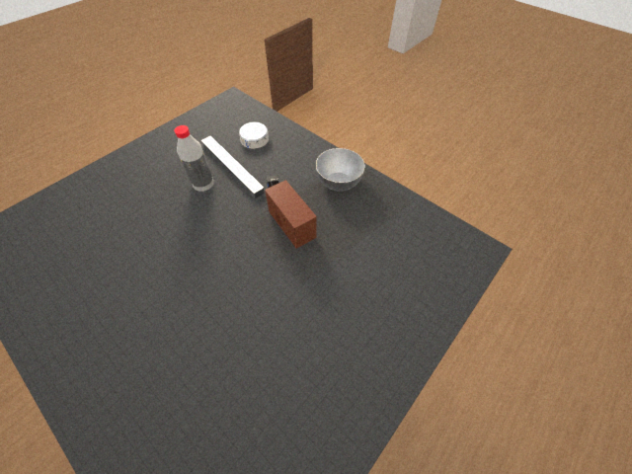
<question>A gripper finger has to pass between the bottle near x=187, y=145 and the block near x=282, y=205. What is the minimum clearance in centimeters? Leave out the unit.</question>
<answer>18</answer>
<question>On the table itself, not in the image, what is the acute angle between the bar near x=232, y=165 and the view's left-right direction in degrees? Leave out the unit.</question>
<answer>49</answer>
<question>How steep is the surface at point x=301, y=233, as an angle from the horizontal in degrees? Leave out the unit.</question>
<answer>90</answer>
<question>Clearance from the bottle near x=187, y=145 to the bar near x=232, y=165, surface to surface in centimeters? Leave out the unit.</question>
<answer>5</answer>
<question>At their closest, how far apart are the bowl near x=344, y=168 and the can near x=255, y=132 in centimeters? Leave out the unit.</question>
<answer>20</answer>
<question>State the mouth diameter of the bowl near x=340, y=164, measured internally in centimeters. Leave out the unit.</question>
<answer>12</answer>
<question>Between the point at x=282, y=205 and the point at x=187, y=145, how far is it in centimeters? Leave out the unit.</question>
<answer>27</answer>
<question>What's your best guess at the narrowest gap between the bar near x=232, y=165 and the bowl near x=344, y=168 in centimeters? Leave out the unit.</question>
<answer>14</answer>
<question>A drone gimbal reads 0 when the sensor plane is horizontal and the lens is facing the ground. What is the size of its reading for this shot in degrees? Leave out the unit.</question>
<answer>34</answer>
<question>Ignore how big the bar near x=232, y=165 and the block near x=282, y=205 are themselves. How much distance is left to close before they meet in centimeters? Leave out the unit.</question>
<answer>6</answer>
